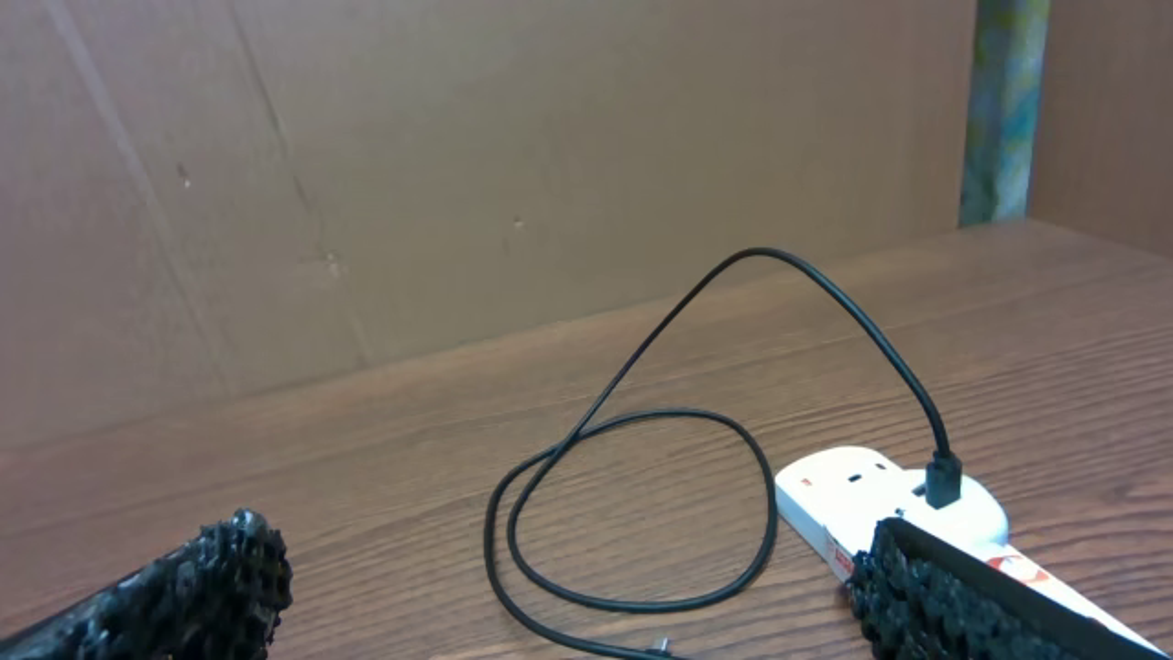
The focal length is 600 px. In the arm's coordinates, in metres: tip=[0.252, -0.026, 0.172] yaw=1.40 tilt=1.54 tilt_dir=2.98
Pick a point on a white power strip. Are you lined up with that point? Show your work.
White power strip: at (845, 488)
Spot straight below the gripper: below the image
Offset right in the image ≈ 0.107 m
Offset up in the image ≈ 0.174 m
Image right, in the arm's axes = (cos(yaw), sin(yaw)) = (cos(1.40), sin(1.40)) = (0.170, 0.985)
Image up, in the arm's axes = (-sin(yaw), cos(yaw)) = (-0.985, 0.170)
Move = offset right × image right + offset up × image up = 0.107 × (0.170, 0.985) + 0.174 × (-0.985, 0.170) = (-0.153, 0.135) m
New position = tip + move = (0.252, -0.026) + (-0.153, 0.135) = (0.099, 0.109) m
Distance to move = √((-0.153)² + 0.135²) = 0.204 m
Lined up (within 0.02 m)? 0.204 ≥ 0.02, so no
